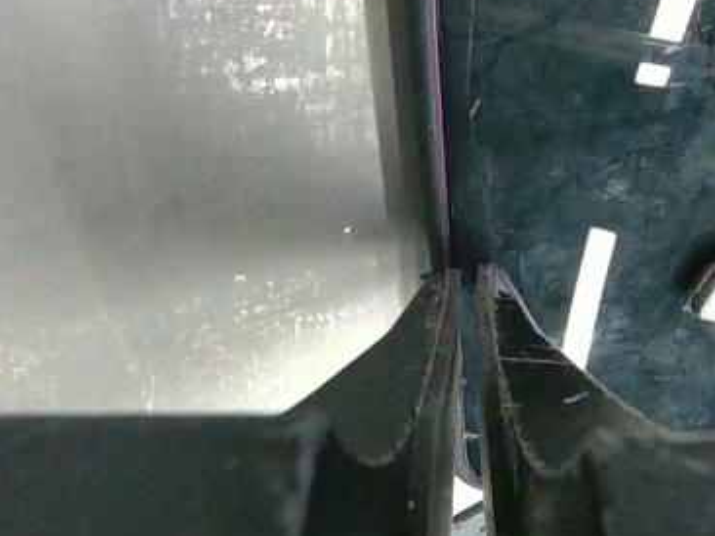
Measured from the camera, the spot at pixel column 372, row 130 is 13.5 cm away.
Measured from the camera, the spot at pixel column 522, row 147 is 13.1 cm away.
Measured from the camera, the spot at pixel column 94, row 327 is 12.8 cm away.
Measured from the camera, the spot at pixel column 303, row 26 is 11.9 cm away.
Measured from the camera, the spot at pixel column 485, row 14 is 11.5 cm away.
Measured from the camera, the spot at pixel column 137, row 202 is 12.0 cm away.
